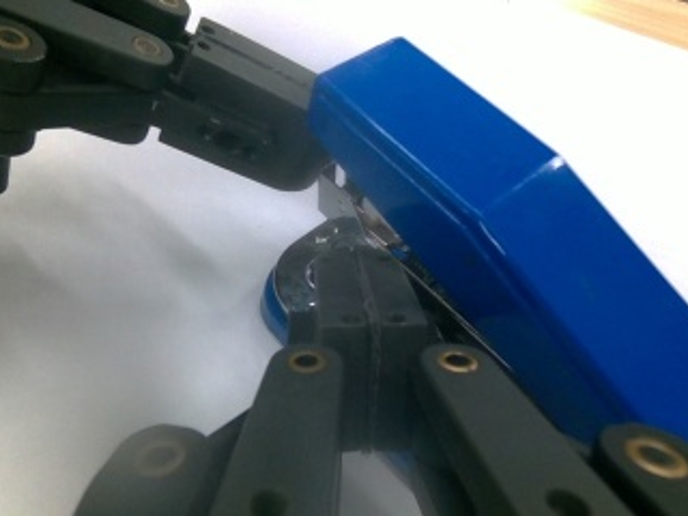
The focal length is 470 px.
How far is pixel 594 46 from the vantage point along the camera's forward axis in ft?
0.72

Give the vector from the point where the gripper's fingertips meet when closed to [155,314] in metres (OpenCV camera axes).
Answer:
(-0.055, 0.008, 0.019)

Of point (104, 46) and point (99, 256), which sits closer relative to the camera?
point (104, 46)

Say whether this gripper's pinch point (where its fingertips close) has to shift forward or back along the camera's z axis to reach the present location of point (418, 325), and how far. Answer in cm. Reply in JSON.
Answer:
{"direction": "back", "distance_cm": 4.6}

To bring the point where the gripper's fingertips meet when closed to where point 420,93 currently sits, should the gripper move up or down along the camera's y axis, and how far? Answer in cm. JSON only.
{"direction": "up", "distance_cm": 3.9}

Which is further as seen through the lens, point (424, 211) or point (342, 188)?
point (342, 188)

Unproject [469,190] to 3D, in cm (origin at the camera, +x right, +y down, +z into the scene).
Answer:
(1.9, -1.0, 7.3)

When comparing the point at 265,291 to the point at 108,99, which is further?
the point at 265,291

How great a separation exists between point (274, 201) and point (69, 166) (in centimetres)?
8.2

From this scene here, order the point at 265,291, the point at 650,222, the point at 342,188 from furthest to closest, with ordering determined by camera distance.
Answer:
the point at 650,222 → the point at 265,291 → the point at 342,188

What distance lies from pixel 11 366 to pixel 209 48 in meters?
0.10

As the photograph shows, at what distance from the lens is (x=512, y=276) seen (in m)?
0.07

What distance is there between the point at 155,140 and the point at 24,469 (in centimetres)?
12.2

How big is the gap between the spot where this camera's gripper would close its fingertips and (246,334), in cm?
3.4

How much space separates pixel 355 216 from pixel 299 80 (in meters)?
0.03

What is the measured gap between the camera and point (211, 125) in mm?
94

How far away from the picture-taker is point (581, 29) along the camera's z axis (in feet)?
0.75

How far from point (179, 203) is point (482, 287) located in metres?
0.12

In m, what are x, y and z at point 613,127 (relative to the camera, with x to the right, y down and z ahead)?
(0.102, -0.050, 0.185)

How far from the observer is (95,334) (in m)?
0.13

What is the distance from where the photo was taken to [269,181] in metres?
0.11

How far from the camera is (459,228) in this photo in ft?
0.24

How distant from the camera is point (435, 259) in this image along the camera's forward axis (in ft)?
0.26

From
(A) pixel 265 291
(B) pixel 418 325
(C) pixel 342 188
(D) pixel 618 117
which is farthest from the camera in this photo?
(D) pixel 618 117

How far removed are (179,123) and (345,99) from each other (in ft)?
0.11

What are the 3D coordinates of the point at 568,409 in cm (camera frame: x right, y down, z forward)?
(3.4, 2.3, 7.3)

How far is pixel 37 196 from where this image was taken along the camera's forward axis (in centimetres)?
16.0
